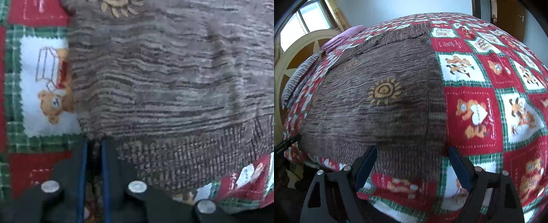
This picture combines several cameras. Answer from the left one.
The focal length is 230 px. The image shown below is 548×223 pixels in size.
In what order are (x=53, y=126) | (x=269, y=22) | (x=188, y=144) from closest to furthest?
(x=53, y=126), (x=188, y=144), (x=269, y=22)

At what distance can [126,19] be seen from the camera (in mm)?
176

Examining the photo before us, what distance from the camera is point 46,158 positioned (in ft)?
0.427

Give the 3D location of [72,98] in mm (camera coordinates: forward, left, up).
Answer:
(145, 43, 9)

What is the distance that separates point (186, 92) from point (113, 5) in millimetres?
96

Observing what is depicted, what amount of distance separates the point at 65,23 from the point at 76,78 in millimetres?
48

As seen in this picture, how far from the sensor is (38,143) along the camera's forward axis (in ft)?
0.426

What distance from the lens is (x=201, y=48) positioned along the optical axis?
19.5 centimetres

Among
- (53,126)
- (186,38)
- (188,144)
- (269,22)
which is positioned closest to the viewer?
(53,126)

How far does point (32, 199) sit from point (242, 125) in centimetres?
18.0

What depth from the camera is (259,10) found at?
0.286 metres

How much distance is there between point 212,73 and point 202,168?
0.268 feet

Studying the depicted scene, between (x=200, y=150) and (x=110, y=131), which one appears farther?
(x=200, y=150)

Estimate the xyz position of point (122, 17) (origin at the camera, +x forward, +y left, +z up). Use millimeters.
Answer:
(175, 10, 77)

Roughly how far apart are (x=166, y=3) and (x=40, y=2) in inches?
4.76

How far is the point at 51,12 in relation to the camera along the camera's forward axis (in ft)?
0.517

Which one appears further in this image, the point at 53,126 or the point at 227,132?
the point at 227,132

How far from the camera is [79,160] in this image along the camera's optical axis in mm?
101

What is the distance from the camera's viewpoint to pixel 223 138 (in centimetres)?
17.9

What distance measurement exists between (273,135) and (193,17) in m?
0.151

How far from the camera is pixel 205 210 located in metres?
0.076

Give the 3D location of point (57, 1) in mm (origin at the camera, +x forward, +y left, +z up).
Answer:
(164, 65, 93)

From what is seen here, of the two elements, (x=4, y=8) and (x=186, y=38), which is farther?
(x=186, y=38)
